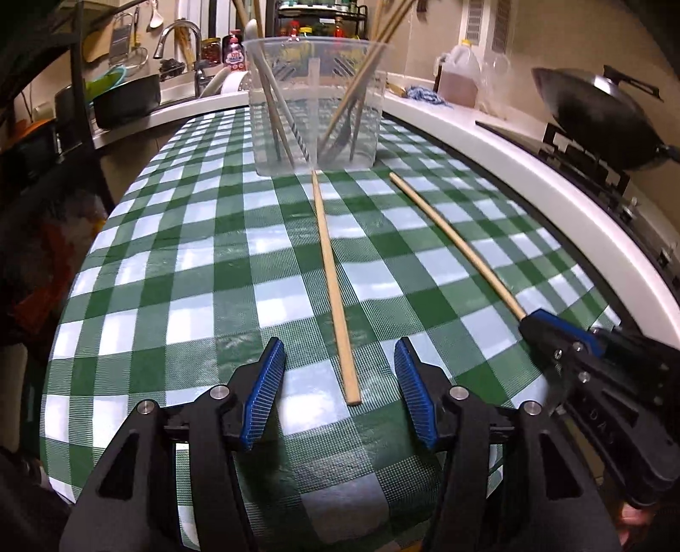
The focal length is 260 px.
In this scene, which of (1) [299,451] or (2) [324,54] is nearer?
(1) [299,451]

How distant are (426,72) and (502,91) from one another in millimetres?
288

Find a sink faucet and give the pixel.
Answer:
(197, 53)

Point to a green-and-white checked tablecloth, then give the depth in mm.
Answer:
[191, 271], 160 mm

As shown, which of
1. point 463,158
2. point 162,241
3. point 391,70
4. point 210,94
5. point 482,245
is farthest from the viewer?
point 391,70

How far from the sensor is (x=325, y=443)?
0.096 metres

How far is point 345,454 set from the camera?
92mm

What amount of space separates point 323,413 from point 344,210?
0.164 metres

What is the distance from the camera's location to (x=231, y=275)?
160 millimetres

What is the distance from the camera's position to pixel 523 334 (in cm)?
13.6

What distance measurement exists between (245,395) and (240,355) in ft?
0.164

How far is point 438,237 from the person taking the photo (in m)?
0.202

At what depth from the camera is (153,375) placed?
0.349 feet

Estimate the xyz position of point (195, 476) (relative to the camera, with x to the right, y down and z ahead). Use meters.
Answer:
(-0.035, 0.048, 0.041)

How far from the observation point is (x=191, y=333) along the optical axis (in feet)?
0.419

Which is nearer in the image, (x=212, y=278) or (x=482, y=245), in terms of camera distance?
(x=212, y=278)

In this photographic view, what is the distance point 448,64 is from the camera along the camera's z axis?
56.8 centimetres

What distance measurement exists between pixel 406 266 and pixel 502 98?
2.807 ft

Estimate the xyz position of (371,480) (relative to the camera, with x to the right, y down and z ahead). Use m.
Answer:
(0.013, 0.085, 0.084)
